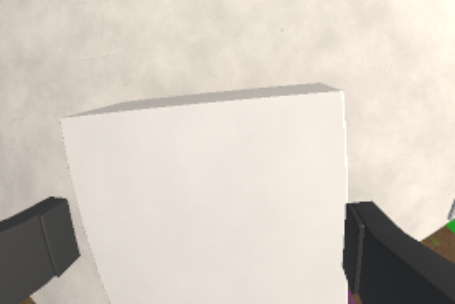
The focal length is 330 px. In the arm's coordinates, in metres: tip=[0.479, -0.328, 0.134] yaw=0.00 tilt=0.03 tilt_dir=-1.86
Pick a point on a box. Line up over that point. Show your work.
Box: pixel (215, 199)
Where the gripper would land: (227, 171)
Offset right in the picture ~ -0.008 m
Offset up in the picture ~ -0.016 m
Picture right, in the arm's axes = (cos(yaw), sin(yaw)) = (cos(0.00), sin(0.00)) = (1.000, 0.000)
Picture up, in the arm's axes = (-sin(yaw), cos(yaw)) = (0.000, 1.000)
Move = offset right * picture right + offset up * picture up = -0.008 * (1.000, 0.000) + (-0.016) * (0.000, 1.000) = (-0.008, -0.016) m
New position = tip + move = (0.479, -0.328) + (-0.008, -0.016) = (0.471, -0.344) m
Distance to move = sqrt((-0.008)**2 + (-0.016)**2) = 0.018 m
Already lined up (within 0.02 m)? 0.018 < 0.02, so yes
